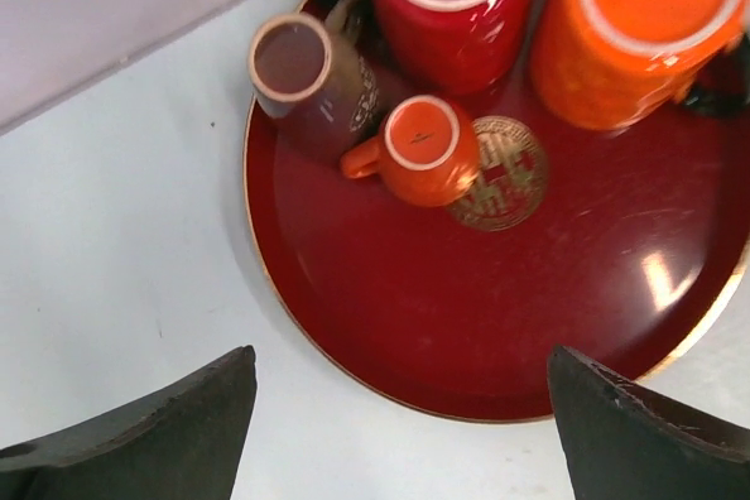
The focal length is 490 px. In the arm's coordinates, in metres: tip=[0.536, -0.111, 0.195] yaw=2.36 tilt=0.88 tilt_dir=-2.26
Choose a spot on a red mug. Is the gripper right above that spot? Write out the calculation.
Red mug: pixel (452, 37)
Spot straight below the gripper: (432, 321)
Gap right in the image ≈ 0.015 m
Gap up in the image ≈ 0.139 m
Image right, in the arm's axes = (cos(yaw), sin(yaw)) = (cos(2.36), sin(2.36)) = (-0.710, 0.704)
Image up, in the arm's axes = (-sin(yaw), cos(yaw)) = (-0.704, -0.710)
Move = gap right × image right + gap up × image up = 0.015 × (-0.710, 0.704) + 0.139 × (-0.704, -0.710) = (-0.109, -0.088) m
Target = tip + move = (0.536, -0.111) + (-0.109, -0.088) = (0.427, -0.199) m
Length of the move = √((-0.109)² + (-0.088)²) = 0.140 m
Lined up (within 0.02 m)? 0.140 ≥ 0.02, so no
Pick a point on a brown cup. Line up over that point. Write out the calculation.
Brown cup: pixel (309, 81)
Spot straight below the gripper: (432, 321)
Gap right in the image ≈ -0.051 m
Gap up in the image ≈ 0.117 m
Image right, in the arm's axes = (cos(yaw), sin(yaw)) = (cos(2.36), sin(2.36)) = (-0.710, 0.704)
Image up, in the arm's axes = (-sin(yaw), cos(yaw)) = (-0.704, -0.710)
Move = gap right × image right + gap up × image up = -0.051 × (-0.710, 0.704) + 0.117 × (-0.704, -0.710) = (-0.046, -0.119) m
Target = tip + move = (0.536, -0.111) + (-0.046, -0.119) = (0.490, -0.230) m
Length of the move = √((-0.046)² + (-0.119)²) = 0.128 m
Lined up before moving (within 0.02 m)? 0.128 ≥ 0.02, so no
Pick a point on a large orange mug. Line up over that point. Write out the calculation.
Large orange mug: pixel (625, 56)
Spot straight below the gripper: (432, 321)
Gap right in the image ≈ 0.092 m
Gap up in the image ≈ 0.122 m
Image right, in the arm's axes = (cos(yaw), sin(yaw)) = (cos(2.36), sin(2.36)) = (-0.710, 0.704)
Image up, in the arm's axes = (-sin(yaw), cos(yaw)) = (-0.704, -0.710)
Move = gap right × image right + gap up × image up = 0.092 × (-0.710, 0.704) + 0.122 × (-0.704, -0.710) = (-0.151, -0.022) m
Target = tip + move = (0.536, -0.111) + (-0.151, -0.022) = (0.385, -0.133) m
Length of the move = √((-0.151)² + (-0.022)²) = 0.153 m
Lined up before moving (within 0.02 m)? 0.153 ≥ 0.02, so no
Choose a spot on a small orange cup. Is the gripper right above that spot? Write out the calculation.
Small orange cup: pixel (424, 144)
Spot straight below the gripper: (432, 321)
Gap right in the image ≈ 0.000 m
Gap up in the image ≈ 0.095 m
Image right, in the arm's axes = (cos(yaw), sin(yaw)) = (cos(2.36), sin(2.36)) = (-0.710, 0.704)
Image up, in the arm's axes = (-sin(yaw), cos(yaw)) = (-0.704, -0.710)
Move = gap right × image right + gap up × image up = 0.000 × (-0.710, 0.704) + 0.095 × (-0.704, -0.710) = (-0.067, -0.067) m
Target = tip + move = (0.536, -0.111) + (-0.067, -0.067) = (0.469, -0.178) m
Length of the move = √((-0.067)² + (-0.067)²) = 0.095 m
Lined up (within 0.02 m)? 0.095 ≥ 0.02, so no
